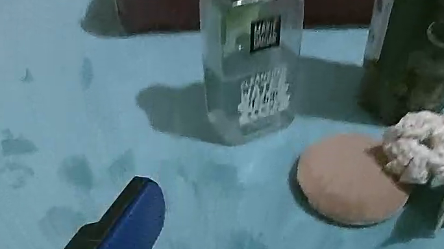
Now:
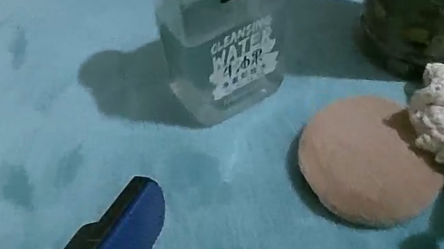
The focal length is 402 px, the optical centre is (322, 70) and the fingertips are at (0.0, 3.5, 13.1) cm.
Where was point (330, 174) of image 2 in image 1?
[319, 185]
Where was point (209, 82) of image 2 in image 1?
[237, 110]
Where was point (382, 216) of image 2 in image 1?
[354, 218]
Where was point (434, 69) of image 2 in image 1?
[409, 115]
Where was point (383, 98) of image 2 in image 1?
[370, 137]
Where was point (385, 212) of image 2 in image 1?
[357, 215]
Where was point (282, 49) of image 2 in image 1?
[294, 93]
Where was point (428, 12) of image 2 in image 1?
[407, 72]
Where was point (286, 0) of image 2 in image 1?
[298, 57]
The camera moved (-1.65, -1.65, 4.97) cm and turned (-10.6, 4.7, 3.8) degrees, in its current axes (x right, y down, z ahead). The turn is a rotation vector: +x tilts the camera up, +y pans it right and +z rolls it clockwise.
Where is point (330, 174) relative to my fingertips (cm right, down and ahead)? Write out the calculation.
Match in image 1: (319, 185)
Lens distortion: small
Without the rotation = (319, 185) rotated by (10.6, -4.7, -3.8) degrees = (292, 109)
Shift in y = 109 - 174 = -65 px
Pixels from centre = 109 - 70 = 39 px
Depth = (focal length * move down - pixels from centre * move ahead) / shift = (402 * (-1.65) - 39 * 4.97) / (-65) = (-663.3 - 193.83) / (-65) = -857.13 / (-65) = 13.2 cm
Right of the camera = (x - centre x) * depth / focal length = (330 - 322) * 13.2 / 402 = 0.3 cm
Down from the camera = (y - centre y) * depth / focal length = (174 - 70) * 13.2 / 402 = 3.4 cm
From the fingertips = (right, down, depth) - fingertips = (0.3, 3.4, 13.2) - (0.0, 3.5, 13.1) = (0.3, -0.1, 0.1) cm
Between the fingers? yes
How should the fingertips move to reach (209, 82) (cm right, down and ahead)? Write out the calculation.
Match in image 1: (237, 110)
Lens distortion: small
Without the rotation = (237, 110) rotated by (10.6, -4.7, -3.8) degrees = (202, 42)
Shift in y = 42 - 82 = -40 px
Pixels from centre = 42 - 70 = -28 px
Depth = (focal length * move down - pixels from centre * move ahead) / shift = (402 * (-1.65) - (-28) * 4.97) / (-40) = (-663.3 - (-139.16)) / (-40) = -524.14 / (-40) = 13.1 cm
Right of the camera = (x - centre x) * depth / focal length = (209 - 322) * 13.1 / 402 = -3.7 cm
Down from the camera = (y - centre y) * depth / focal length = (82 - 70) * 13.1 / 402 = 0.4 cm
From the fingertips = (right, down, depth) - fingertips = (-3.7, 0.4, 13.1) - (0.0, 3.5, 13.1) = (-3.7, -3.1, 0.0) cm
Between the fingers? no
